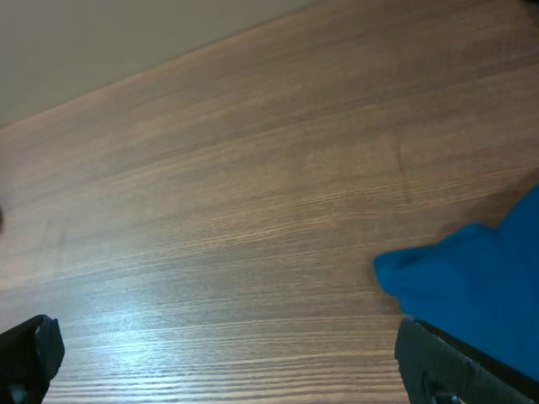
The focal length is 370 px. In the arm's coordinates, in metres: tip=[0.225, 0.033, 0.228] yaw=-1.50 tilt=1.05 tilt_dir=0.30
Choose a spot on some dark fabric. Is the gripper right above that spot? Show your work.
Dark fabric: pixel (495, 284)
Where the gripper would land: (341, 402)
Error right in the picture ≈ 0.125 m
Error up in the picture ≈ 0.072 m
Picture right, in the arm's axes = (cos(yaw), sin(yaw)) = (cos(-1.50), sin(-1.50)) = (0.071, -0.997)
Picture up, in the arm's axes = (-sin(yaw), cos(yaw)) = (0.997, 0.071)
Move = error right × picture right + error up × picture up = 0.125 × (0.071, -0.997) + 0.072 × (0.997, 0.071) = (0.081, -0.120) m
Target = tip + move = (0.225, 0.033) + (0.081, -0.120) = (0.306, -0.087) m
Distance to move = √(0.081² + (-0.120)²) = 0.145 m
Lined up (within 0.02 m)? 0.145 ≥ 0.02, so no
